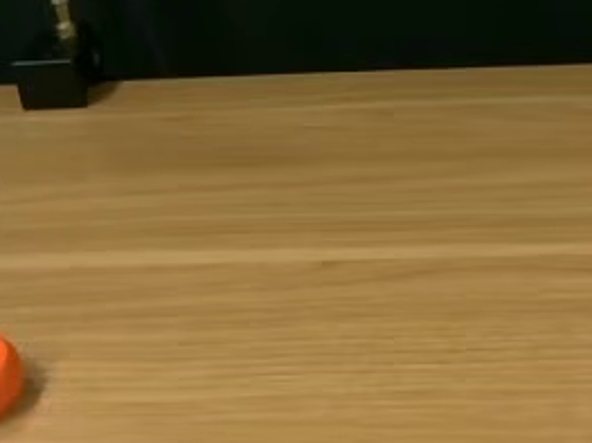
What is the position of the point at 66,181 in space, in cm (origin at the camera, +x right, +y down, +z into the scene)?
(-13.2, -2.3, 50.3)

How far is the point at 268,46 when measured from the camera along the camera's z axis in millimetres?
726

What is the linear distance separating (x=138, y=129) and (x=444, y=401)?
0.30 m

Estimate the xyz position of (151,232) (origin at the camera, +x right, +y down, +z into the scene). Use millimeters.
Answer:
(-74, 6, 449)

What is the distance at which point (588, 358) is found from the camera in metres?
0.34

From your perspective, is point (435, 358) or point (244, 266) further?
point (244, 266)

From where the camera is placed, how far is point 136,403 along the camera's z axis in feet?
1.12

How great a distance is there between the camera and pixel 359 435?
0.32 metres

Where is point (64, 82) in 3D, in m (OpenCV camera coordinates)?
(-0.156, -0.094, 0.590)

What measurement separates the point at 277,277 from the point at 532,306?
11.5 cm

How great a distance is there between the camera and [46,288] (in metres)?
0.41

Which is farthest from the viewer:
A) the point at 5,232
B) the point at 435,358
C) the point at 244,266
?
the point at 5,232

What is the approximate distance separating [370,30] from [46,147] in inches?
11.46

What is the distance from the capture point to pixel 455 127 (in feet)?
1.74

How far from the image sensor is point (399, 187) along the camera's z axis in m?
0.47

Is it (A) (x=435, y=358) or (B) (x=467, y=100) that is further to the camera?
(B) (x=467, y=100)

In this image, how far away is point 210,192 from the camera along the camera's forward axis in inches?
18.92

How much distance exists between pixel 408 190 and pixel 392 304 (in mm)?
102

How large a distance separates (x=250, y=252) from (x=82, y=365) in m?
0.10

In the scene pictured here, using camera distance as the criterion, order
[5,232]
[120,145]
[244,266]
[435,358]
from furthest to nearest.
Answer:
[120,145] → [5,232] → [244,266] → [435,358]

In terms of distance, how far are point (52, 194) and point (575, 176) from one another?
11.29 inches

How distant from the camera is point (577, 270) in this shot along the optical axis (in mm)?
393

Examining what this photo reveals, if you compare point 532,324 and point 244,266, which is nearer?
point 532,324
